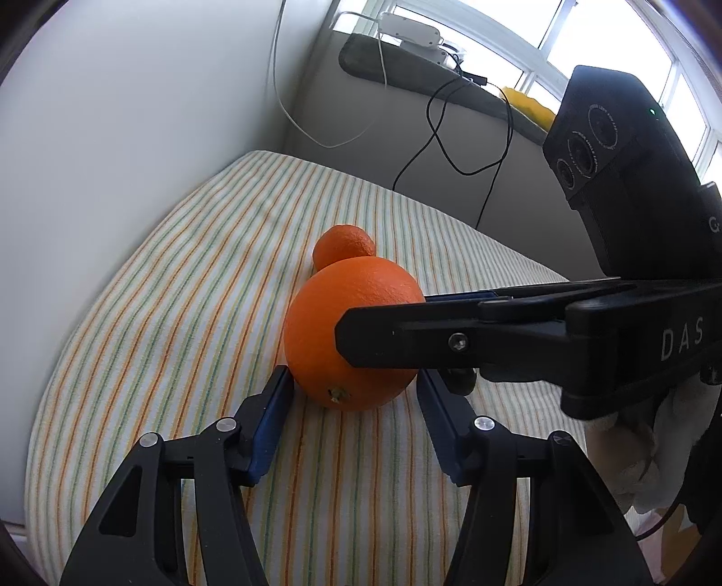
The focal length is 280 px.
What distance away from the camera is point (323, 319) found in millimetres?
103

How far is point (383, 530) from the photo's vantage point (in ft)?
0.302

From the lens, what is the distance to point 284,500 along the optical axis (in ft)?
0.298

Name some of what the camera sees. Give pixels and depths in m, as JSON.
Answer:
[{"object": "big round orange fruit", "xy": [314, 331], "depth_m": 0.102}]

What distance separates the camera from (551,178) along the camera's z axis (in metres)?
0.437

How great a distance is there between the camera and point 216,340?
0.419 feet

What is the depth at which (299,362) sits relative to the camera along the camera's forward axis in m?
0.105

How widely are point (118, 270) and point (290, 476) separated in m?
0.161

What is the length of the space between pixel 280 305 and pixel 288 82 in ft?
1.182

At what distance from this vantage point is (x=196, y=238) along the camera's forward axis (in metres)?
0.166

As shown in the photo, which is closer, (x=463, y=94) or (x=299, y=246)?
(x=299, y=246)

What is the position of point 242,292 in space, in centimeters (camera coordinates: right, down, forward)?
(-6.6, -0.5, 15.3)

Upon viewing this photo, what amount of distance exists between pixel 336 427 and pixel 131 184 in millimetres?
185

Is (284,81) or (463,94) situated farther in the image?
(463,94)

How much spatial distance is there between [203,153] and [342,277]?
0.196 meters

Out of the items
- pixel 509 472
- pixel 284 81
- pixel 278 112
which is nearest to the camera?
pixel 509 472

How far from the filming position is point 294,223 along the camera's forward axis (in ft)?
0.694

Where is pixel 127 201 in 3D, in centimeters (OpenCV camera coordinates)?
(-14.2, -6.2, 12.1)
